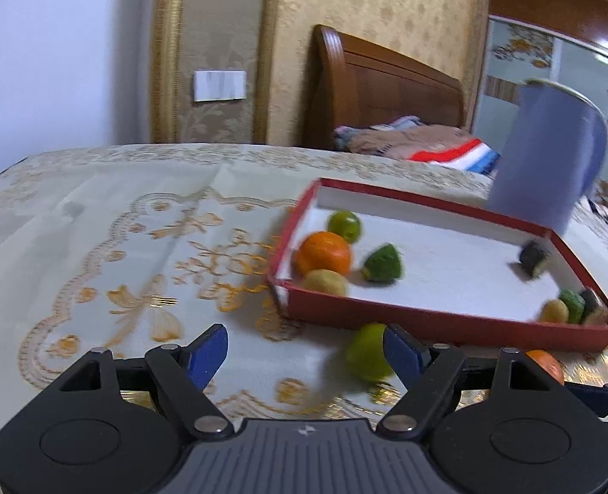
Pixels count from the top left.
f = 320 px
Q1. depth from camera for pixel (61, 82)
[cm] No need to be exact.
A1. 55 cm

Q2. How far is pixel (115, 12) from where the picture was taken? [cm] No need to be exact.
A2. 56 cm

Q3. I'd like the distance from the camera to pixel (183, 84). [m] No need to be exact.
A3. 0.74 m

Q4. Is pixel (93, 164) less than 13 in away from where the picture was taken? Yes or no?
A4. no

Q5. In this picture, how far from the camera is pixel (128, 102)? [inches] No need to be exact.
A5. 29 in

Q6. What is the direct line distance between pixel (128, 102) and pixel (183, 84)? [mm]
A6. 164 mm

